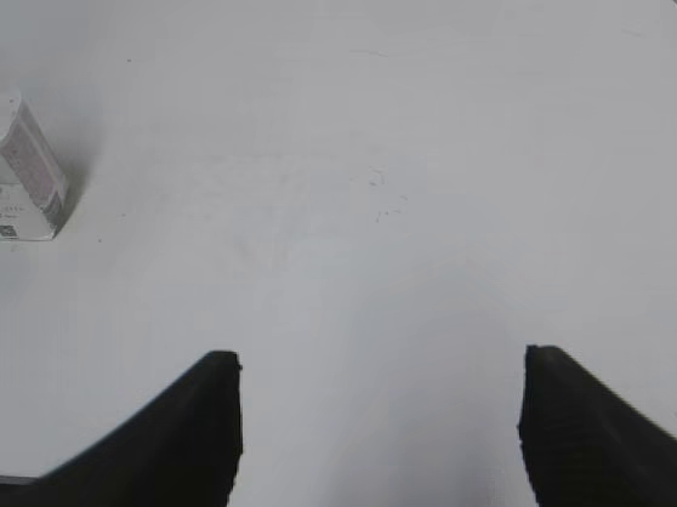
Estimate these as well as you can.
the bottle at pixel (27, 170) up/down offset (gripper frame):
down 3 centimeters
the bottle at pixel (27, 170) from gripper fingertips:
37 centimeters
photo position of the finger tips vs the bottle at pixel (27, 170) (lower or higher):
lower
